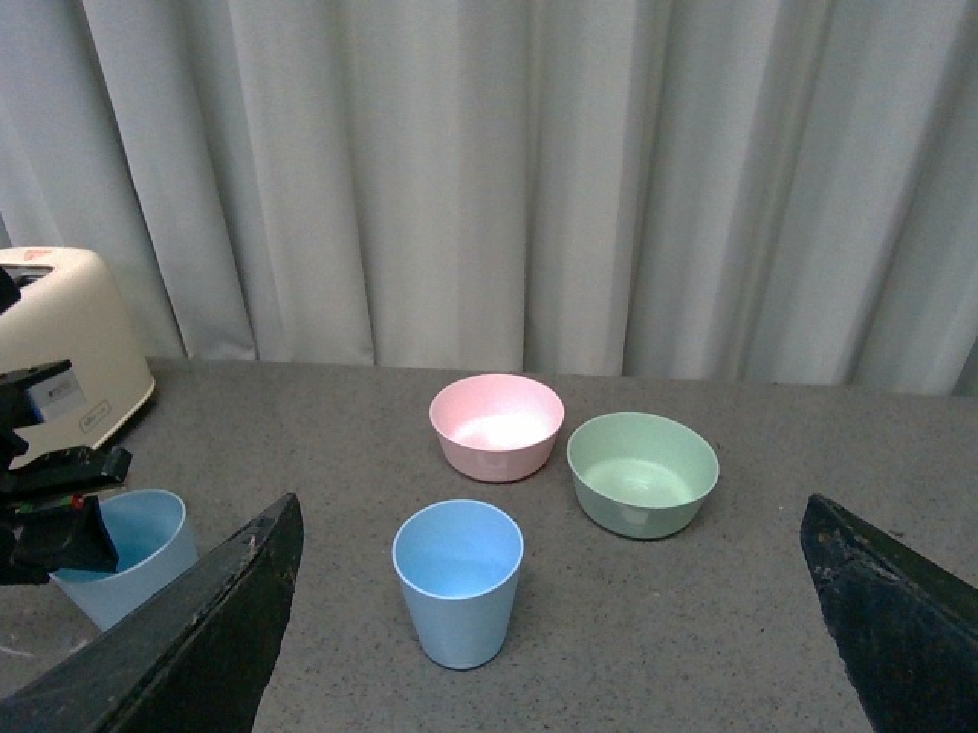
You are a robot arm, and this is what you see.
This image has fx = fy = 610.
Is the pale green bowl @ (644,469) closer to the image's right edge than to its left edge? yes
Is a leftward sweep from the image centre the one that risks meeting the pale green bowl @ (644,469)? no
